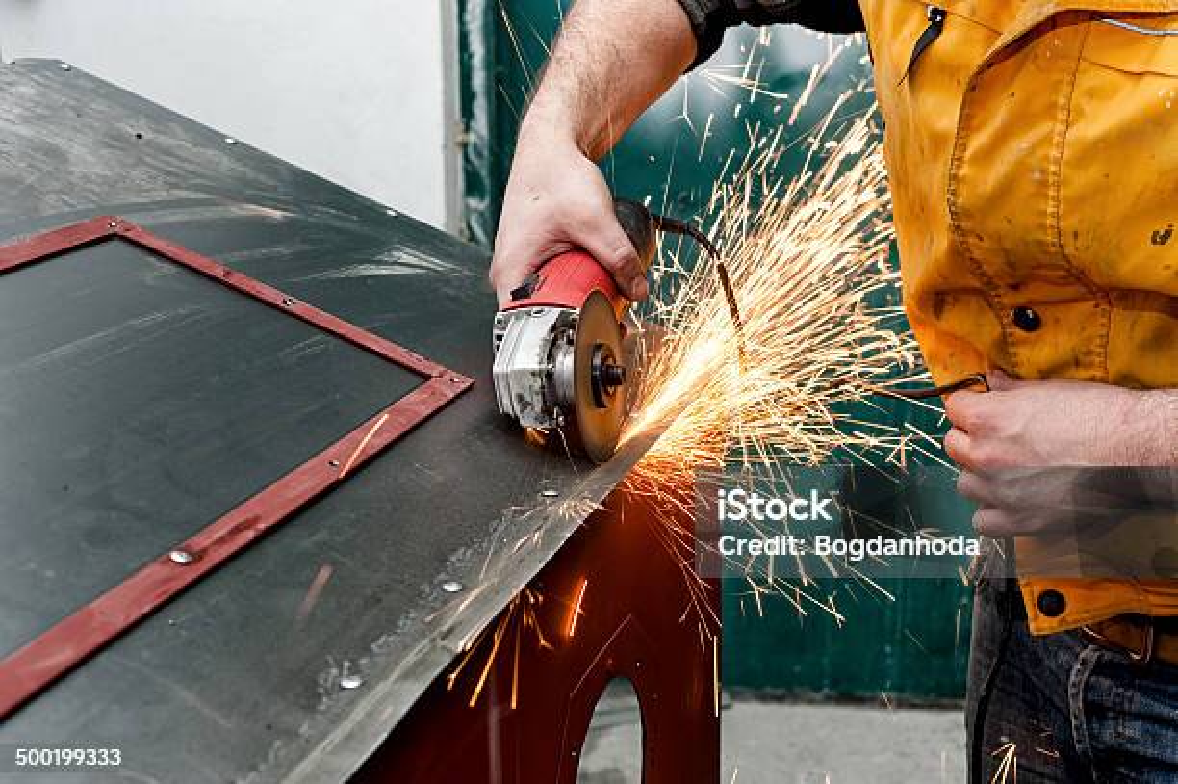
(1) The angle grinder: how wide (mm)?
Solution: 100
(2) Tell me the actual length of the grinder disc. Give it in mm.
Solution: 116
(3) Can you tell how far the grinder disc is from the camera (mm)?
Solution: 1156
